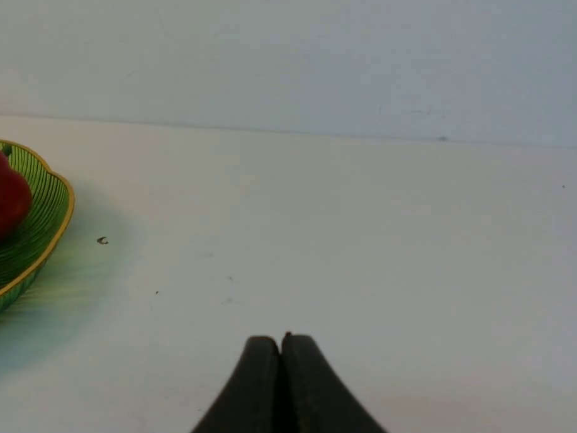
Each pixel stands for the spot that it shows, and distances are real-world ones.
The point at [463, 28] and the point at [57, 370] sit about 46 cm from each other.
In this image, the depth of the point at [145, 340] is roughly 33 cm.
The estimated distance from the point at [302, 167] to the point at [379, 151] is 9 cm.
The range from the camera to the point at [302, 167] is 53 cm.
